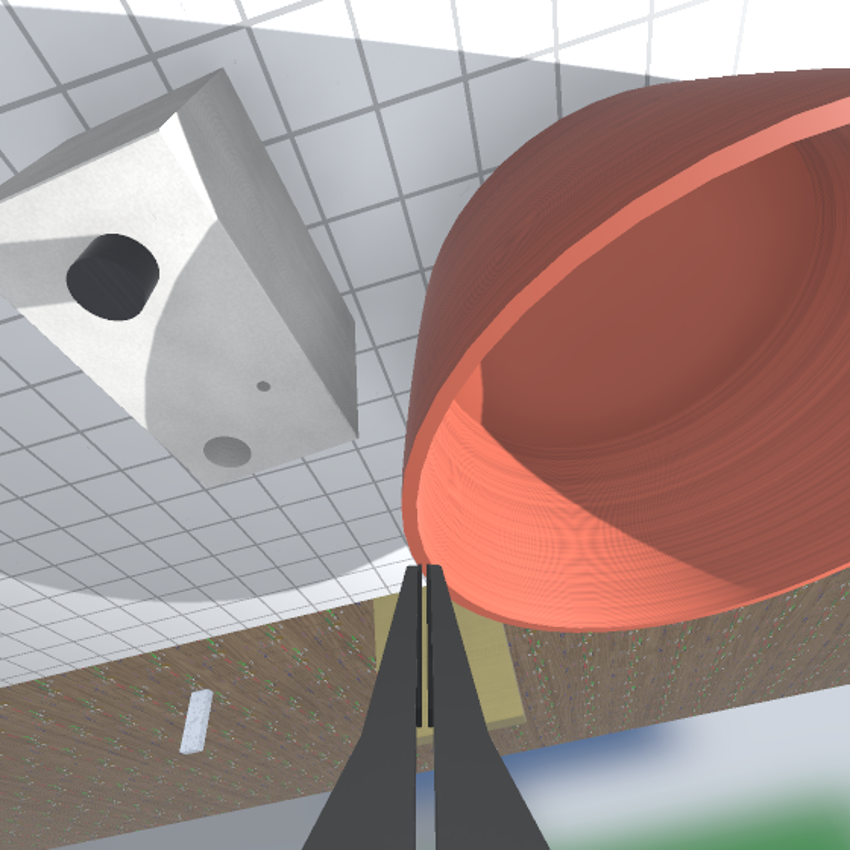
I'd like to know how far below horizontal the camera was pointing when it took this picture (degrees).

~46 deg

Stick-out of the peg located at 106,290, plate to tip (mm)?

~13 mm

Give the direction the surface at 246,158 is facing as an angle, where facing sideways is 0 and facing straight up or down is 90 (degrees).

~0 deg

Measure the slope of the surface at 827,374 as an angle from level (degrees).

~79 deg

